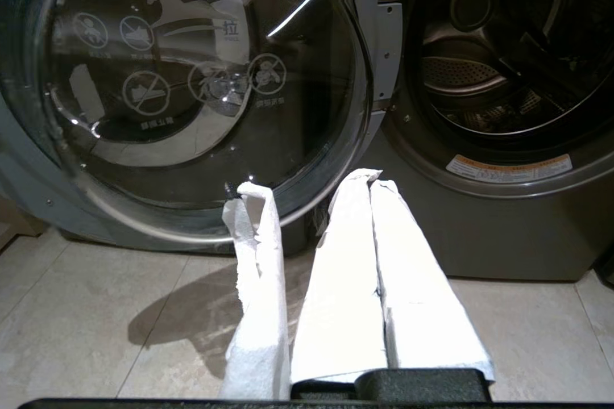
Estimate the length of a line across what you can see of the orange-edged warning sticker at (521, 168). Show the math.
True span ~ 24.4 cm
Opposite edges: (446, 169), (572, 168)
Span in pixels = sqrt((572 - 446)**2 + (169 - 168)**2) = 126 px
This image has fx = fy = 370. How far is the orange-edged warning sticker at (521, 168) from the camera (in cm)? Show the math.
Depth = focal length * true span / span in pixels = 370 * 24.4 / 126 = 71.7 cm
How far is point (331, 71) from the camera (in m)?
0.515
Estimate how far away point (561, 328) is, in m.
0.850
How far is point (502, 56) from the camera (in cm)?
108.1
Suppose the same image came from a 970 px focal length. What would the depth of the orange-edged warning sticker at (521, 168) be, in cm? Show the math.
Depth = focal length * true span / span in pixels = 970 * 24.4 / 126 = 187.8 cm
